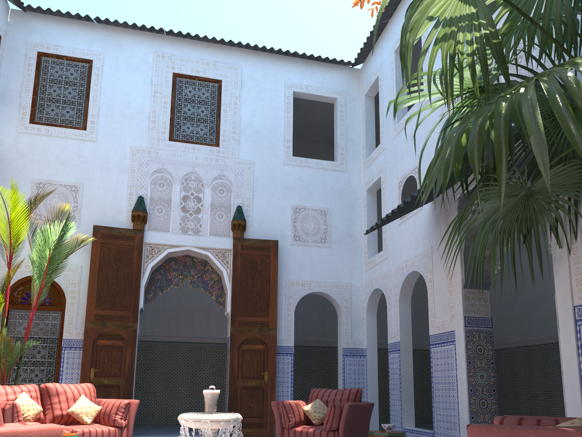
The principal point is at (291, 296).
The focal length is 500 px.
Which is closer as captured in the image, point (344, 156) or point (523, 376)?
point (344, 156)

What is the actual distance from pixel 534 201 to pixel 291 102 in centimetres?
461

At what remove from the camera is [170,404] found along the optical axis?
26.2 feet

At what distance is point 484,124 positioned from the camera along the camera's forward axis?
1819 mm

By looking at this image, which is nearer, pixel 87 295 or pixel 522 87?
pixel 522 87

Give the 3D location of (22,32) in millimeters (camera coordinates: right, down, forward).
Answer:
(-3327, -3273, 6167)

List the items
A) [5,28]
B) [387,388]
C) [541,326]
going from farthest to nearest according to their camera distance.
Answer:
[387,388] → [541,326] → [5,28]

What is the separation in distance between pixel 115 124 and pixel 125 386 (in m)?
3.25

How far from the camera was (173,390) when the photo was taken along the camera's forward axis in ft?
26.4

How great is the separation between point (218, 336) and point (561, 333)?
595cm

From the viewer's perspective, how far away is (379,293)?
6.42 meters

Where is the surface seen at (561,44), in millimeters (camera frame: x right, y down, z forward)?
(1375, -1286, 2533)

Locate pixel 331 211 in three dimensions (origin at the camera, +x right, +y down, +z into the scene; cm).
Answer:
(54, -116, 676)

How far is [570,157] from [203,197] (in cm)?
434

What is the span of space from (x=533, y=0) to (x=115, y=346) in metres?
4.99

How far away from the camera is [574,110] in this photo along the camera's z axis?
9.70ft

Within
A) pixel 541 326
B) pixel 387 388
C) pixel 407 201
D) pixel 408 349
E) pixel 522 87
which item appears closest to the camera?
pixel 522 87

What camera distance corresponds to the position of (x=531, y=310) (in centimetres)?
818

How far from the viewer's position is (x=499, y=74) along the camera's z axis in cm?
271

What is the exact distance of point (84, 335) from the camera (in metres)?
5.61

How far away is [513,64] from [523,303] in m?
6.31

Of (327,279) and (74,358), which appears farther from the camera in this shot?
(327,279)

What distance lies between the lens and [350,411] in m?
4.29
